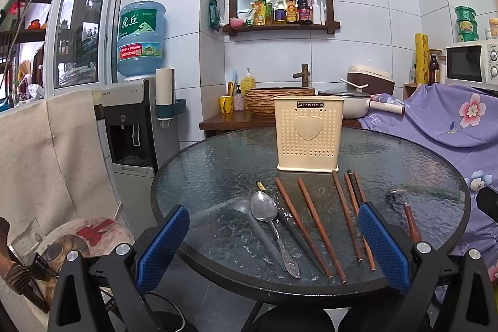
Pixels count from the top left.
**Question:** I'm about to grab the cream perforated utensil holder @ (x=307, y=121). How wide is it? In cm, please. Format: JSON
**Answer:** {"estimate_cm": 13.1}

**Question:** how far away is the brown wooden chopstick @ (x=328, y=273) from the camera in this shot
In cm, please. Format: JSON
**Answer:** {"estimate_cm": 18.8}

